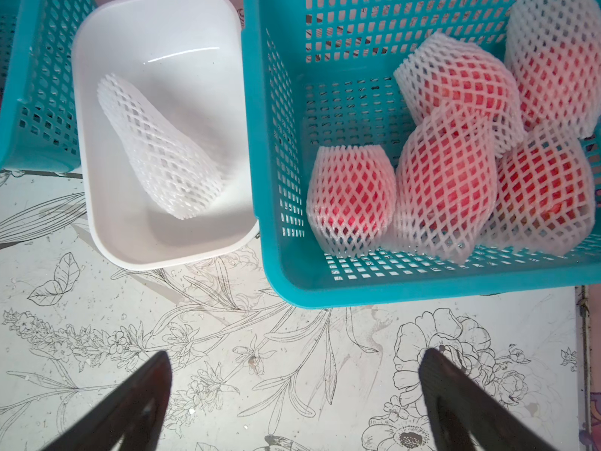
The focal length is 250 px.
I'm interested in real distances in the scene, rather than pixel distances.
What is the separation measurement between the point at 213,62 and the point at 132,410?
0.32m

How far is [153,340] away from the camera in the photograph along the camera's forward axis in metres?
0.28

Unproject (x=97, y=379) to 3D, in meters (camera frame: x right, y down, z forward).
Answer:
(-0.221, 0.156, 0.272)

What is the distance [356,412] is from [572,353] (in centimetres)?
23.4

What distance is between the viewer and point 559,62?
0.22 meters

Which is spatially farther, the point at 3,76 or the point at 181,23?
the point at 3,76

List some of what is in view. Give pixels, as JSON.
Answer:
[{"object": "white plastic tray", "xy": [175, 249]}, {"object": "empty white foam net", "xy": [159, 146]}]

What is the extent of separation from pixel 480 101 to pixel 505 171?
6.4 cm

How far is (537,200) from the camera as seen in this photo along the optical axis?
21.6 cm

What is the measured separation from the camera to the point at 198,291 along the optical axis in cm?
28.0

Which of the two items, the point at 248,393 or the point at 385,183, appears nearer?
the point at 385,183

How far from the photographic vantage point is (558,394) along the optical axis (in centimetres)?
27.0

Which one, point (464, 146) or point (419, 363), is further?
point (419, 363)

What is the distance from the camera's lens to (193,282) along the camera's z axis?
0.920 feet

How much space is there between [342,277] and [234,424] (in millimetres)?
202

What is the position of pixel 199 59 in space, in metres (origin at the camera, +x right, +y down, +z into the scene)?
(-0.120, -0.183, 0.295)

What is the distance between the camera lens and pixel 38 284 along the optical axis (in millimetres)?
281

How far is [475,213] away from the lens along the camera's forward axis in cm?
20.6
